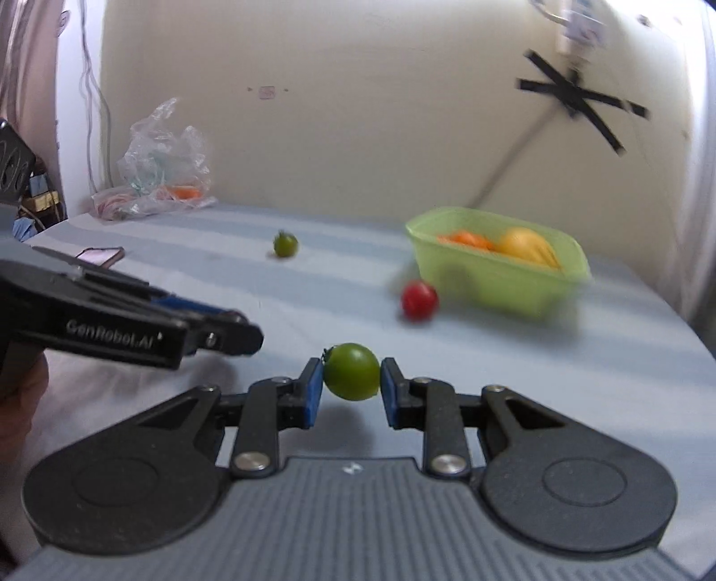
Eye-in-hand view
<question>Is the green tomato located at (352, 371) further away from the camera than the crumpled plastic bag located at (160, 170)? (yes/no)</question>
<answer>no</answer>
<question>Could you estimate how far the point at (278, 367) is from the camera? Answer in inches.</question>
<answer>8.1</answer>
<question>Range to the point at (379, 178)? Answer in inches.</question>
<answer>20.4</answer>
<question>What's the distance between the point at (379, 178) and the green tomato located at (352, 371)? Answer in inches.</question>
<answer>17.3</answer>
<question>So how far away from us is the point at (292, 254) in this picture? Answer in inches.</question>
<answer>14.4</answer>
